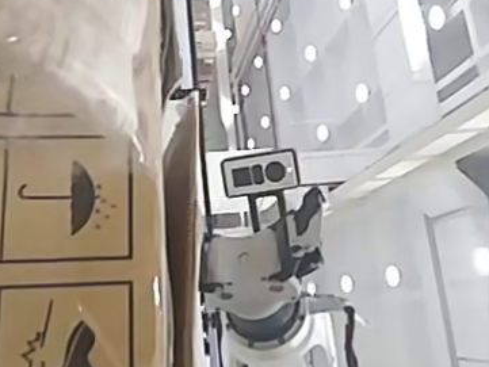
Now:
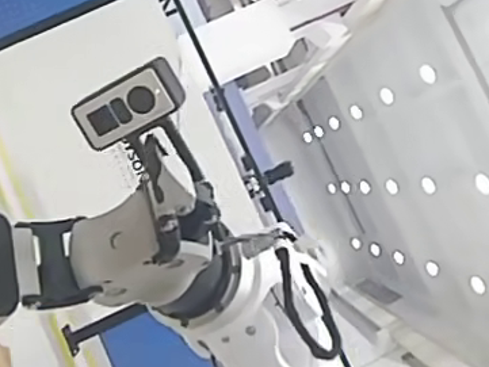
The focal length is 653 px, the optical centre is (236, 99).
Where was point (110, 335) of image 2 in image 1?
out of view
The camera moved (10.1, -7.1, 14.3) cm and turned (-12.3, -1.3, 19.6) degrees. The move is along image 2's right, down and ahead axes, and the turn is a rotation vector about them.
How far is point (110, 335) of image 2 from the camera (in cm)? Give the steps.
Match in image 1: out of view, so can't triangulate
Depth ≈ 294.9 cm
